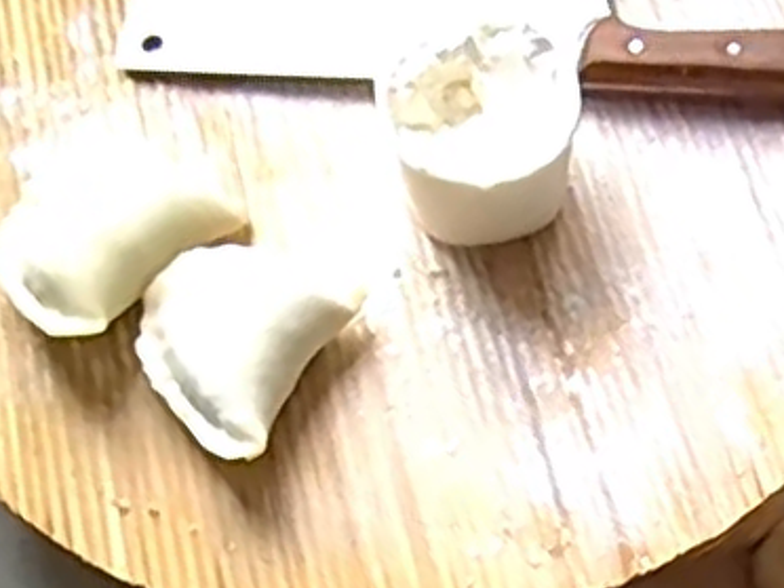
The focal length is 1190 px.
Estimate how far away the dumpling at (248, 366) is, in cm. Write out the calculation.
Endpoints: (330, 268), (206, 453)
Physical size ≈ 8.1 cm
Apparent size = sqrt((330 - 206)^2 + (453 - 268)^2) = 223 px
Depth = focal length * physical size / apparent size = 1190 * 8.1 / 223 = 43.2 cm
